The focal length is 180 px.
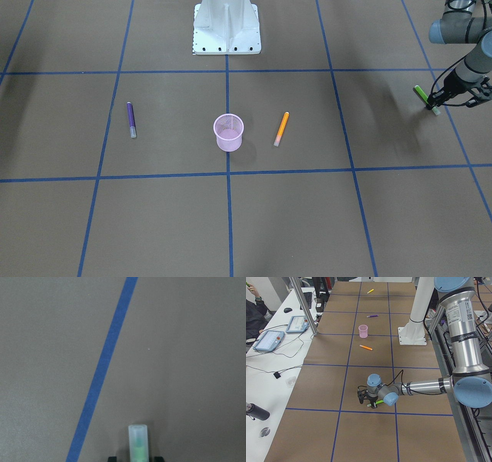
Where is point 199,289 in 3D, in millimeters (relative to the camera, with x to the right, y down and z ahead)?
(69, -72, 160)

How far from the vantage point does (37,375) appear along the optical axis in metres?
0.168

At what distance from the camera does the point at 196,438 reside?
0.156 m

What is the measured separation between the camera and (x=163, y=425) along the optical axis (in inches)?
6.22

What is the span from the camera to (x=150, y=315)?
0.532 feet

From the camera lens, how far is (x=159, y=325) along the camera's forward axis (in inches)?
6.35

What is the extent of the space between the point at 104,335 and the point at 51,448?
0.115 meters

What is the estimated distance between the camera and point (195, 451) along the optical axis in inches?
6.12

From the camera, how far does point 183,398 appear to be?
158 mm

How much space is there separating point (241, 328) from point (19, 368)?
20.6 centimetres

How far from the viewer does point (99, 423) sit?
16.2cm

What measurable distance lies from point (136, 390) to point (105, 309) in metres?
0.080

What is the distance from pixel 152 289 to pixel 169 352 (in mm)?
60

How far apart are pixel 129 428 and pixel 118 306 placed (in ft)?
0.361

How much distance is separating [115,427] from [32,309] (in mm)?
136

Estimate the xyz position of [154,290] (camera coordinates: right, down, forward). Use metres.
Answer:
(0.029, -0.072, 0.163)

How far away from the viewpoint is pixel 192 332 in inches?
6.26

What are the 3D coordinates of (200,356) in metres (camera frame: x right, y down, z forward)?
(0.068, -0.012, 0.158)
